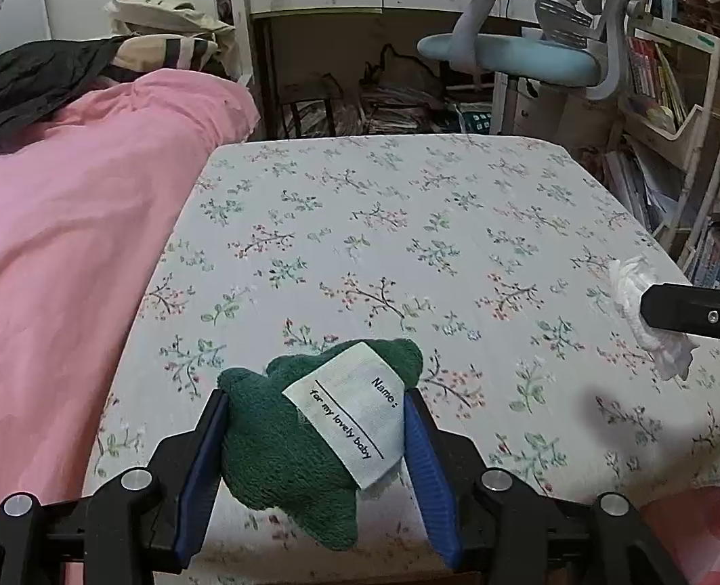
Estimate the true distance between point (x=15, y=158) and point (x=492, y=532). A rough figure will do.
64 cm
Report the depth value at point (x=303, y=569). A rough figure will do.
19 cm
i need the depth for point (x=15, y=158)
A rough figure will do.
41 cm
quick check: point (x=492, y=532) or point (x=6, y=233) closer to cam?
point (x=492, y=532)
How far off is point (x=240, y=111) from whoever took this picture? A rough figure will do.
66 cm
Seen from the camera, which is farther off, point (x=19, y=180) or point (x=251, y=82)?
point (x=251, y=82)
